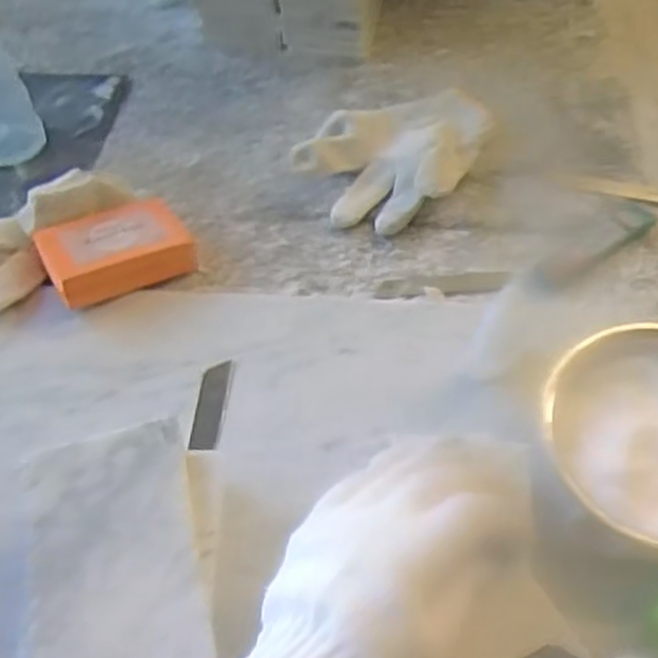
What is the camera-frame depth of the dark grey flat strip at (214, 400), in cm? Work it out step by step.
Opposite edges: (221, 362), (202, 450)
Physical span across the line of sight ≈ 5.6 cm
Span in the image = √((221 − 202)² + (450 − 362)²) = 90 px
Focal length ≈ 780 px
Distance = focal length × physical span / span in the image = 780 × 5.6 / 90 = 48.5 cm
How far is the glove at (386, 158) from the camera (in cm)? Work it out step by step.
Opposite edges: (332, 225), (486, 107)
Physical span across the line of sight ≈ 15.7 cm
Span in the image = √((486 − 332)² + (225 − 107)²) = 194 px
Distance = focal length × physical span / span in the image = 780 × 15.7 / 194 = 63.1 cm
